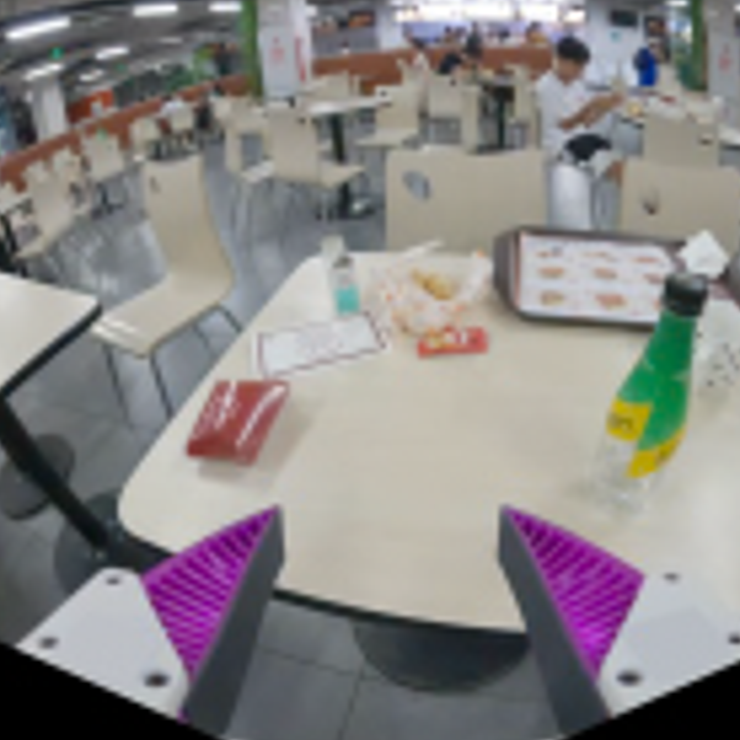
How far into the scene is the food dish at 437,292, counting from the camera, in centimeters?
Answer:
60.2cm or so.
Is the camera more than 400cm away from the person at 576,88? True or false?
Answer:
false
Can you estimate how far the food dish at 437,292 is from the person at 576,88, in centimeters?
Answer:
Roughly 240.4cm.
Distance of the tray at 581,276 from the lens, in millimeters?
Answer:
I'd say 664mm.
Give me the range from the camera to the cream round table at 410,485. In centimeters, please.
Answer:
It's 42.2cm away.
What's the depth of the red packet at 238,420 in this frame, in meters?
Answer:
Approximately 0.461m.
